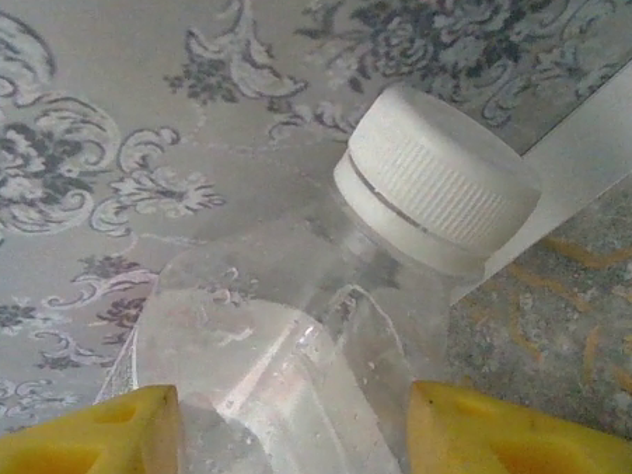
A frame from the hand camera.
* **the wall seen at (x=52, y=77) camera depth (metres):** 0.083
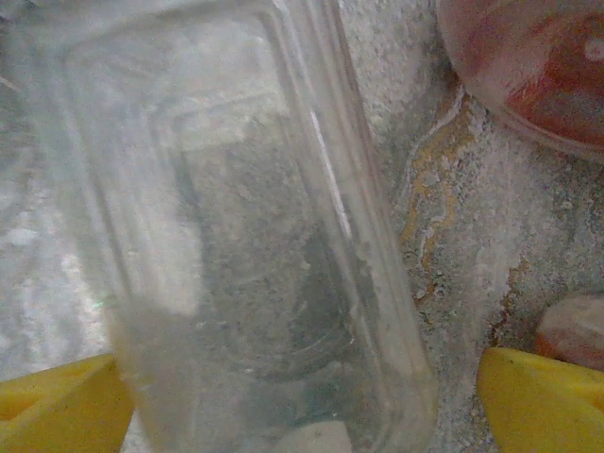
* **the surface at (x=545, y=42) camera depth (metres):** 0.076
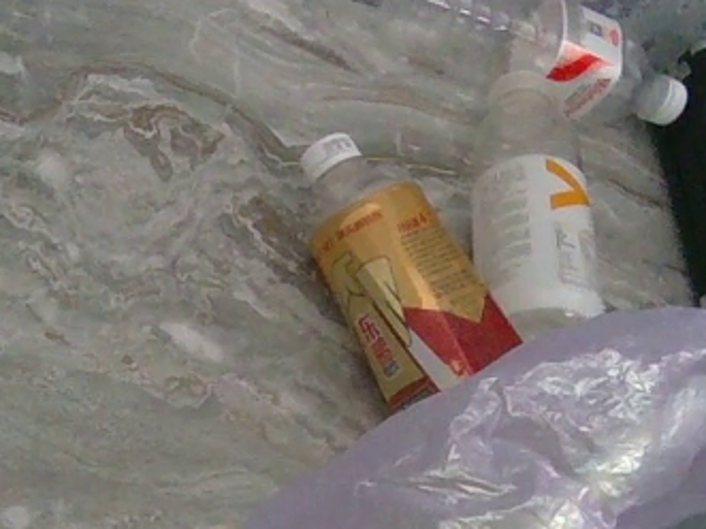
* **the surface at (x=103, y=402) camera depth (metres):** 0.365
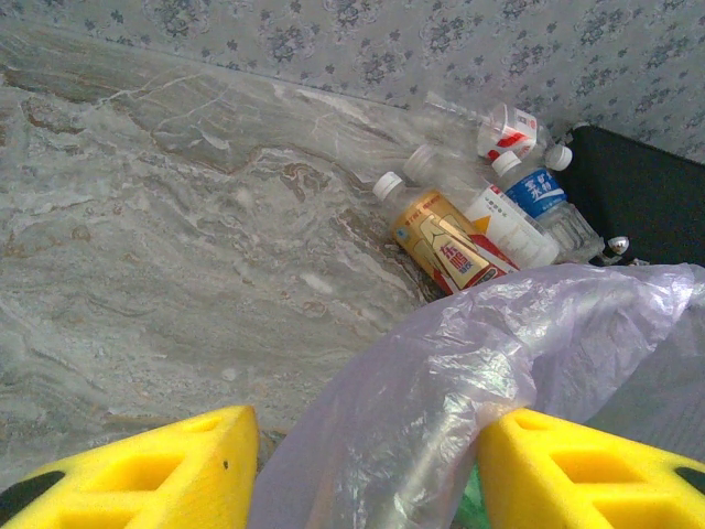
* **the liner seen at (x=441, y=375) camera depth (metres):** 0.084
